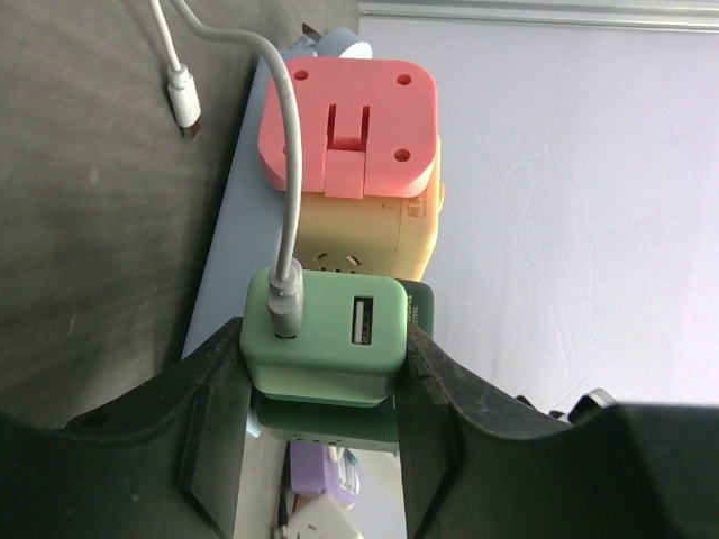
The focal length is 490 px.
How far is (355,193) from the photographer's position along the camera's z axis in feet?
0.56

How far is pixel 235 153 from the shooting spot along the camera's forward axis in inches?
7.71

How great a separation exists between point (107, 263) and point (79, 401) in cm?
3.5

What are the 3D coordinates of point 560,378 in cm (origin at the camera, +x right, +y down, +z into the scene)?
(29.5, 16.2, 73.5)

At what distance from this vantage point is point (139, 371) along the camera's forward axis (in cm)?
14.6

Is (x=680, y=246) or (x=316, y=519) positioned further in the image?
(x=680, y=246)

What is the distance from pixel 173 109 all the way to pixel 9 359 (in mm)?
91

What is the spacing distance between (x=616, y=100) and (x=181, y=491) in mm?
769

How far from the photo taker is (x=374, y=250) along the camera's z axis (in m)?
0.18

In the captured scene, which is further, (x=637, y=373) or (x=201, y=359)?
(x=637, y=373)

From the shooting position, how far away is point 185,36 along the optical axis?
6.11 inches

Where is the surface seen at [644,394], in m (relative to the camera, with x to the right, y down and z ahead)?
(0.414, 0.183, 0.730)

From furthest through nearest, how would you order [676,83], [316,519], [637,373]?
[637,373] > [676,83] > [316,519]

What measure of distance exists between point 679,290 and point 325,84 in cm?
70.9

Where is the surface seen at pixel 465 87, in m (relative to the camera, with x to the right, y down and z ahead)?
(0.148, -0.257, 0.695)

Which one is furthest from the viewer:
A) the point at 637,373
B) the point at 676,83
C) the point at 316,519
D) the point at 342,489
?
the point at 637,373

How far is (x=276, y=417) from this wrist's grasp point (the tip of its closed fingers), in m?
0.03

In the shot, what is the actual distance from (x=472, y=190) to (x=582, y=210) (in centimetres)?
15.6

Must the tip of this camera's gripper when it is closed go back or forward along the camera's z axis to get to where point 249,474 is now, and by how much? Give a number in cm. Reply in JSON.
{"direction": "forward", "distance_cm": 15.1}

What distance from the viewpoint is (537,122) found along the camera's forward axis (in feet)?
2.28

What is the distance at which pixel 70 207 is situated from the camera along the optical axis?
0.347ft

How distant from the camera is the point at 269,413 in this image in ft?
0.50

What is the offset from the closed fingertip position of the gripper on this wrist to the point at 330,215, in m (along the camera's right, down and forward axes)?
(0.002, -0.039, 0.029)

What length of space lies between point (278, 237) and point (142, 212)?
0.175 ft

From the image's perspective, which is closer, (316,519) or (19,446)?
(19,446)

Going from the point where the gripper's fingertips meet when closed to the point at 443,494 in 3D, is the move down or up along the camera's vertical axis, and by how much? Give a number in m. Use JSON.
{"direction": "down", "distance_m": 0.018}

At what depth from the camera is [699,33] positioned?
2.200 ft
